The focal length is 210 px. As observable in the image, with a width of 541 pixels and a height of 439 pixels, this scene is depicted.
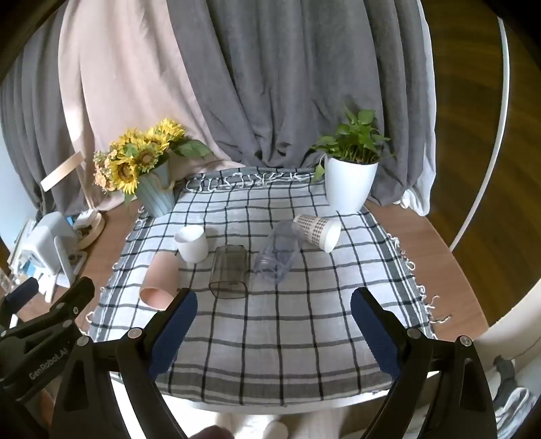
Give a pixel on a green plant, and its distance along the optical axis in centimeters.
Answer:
(350, 175), 44.7 centimeters

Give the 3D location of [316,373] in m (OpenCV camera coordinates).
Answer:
(0.065, 0.215, 0.259)

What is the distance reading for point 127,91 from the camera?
398 mm

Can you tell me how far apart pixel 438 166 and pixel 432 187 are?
0.069 m

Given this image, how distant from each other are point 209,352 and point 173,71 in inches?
28.09

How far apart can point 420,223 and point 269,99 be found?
1.839 ft

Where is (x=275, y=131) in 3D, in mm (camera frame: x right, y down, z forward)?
(6, -298, 567)

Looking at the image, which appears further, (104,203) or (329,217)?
(104,203)

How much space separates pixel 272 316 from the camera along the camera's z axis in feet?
1.114

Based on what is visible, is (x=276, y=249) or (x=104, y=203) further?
(x=104, y=203)

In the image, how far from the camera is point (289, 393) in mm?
238

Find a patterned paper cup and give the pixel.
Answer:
[320, 231]

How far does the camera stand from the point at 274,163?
0.644m

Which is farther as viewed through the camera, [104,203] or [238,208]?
[104,203]

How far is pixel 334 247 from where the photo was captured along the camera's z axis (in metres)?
0.448

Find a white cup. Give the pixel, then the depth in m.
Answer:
(192, 243), 0.392 m

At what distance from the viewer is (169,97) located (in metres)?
0.441

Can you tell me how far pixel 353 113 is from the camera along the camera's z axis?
462 mm

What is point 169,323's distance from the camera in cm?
7.5

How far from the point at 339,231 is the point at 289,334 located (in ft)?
0.802

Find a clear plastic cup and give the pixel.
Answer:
(279, 252)

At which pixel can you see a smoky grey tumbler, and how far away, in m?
[230,272], 0.400 m
